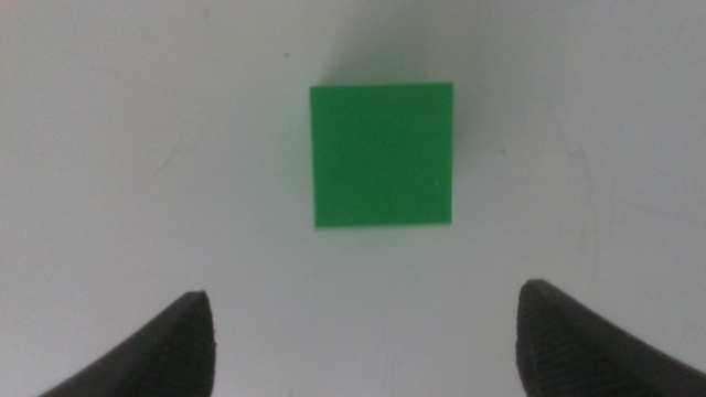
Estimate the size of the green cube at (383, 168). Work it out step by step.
Physical span ~ 4.8 cm
Opposite edges: (381, 85), (385, 224)
Span in the image = sqrt((385 - 381)**2 + (224 - 85)**2) = 139 px
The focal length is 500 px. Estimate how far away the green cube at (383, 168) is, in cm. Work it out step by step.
Distance from the camera = focal length * physical span / span in the image = 500 * 4.8 / 139 = 17.3 cm
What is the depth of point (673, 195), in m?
0.230
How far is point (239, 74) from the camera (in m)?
0.215
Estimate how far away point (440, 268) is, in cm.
23.1
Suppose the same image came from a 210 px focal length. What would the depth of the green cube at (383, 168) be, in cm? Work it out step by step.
Distance from the camera = focal length * physical span / span in the image = 210 * 4.8 / 139 = 7.3 cm
